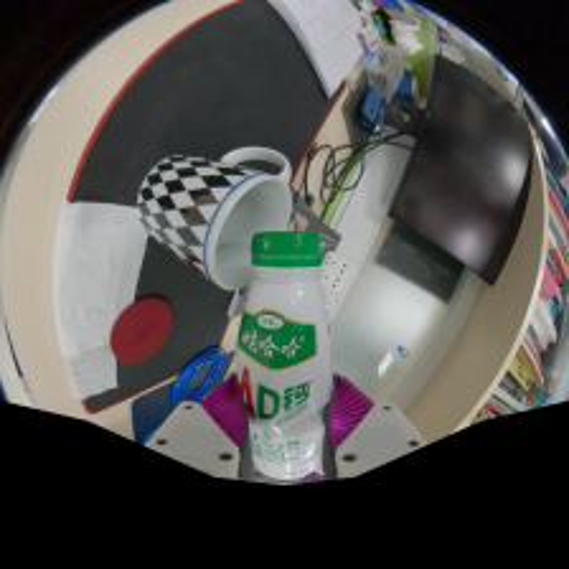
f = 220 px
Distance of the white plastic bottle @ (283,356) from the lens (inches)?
Roughly 3.8 in.
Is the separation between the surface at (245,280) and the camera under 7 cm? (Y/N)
N.
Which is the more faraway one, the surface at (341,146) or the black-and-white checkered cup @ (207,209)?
The surface at (341,146).
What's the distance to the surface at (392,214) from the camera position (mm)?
Roughly 441 mm.
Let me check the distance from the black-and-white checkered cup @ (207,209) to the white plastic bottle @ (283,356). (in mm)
Roughly 81 mm.
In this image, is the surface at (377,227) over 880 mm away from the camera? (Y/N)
N.
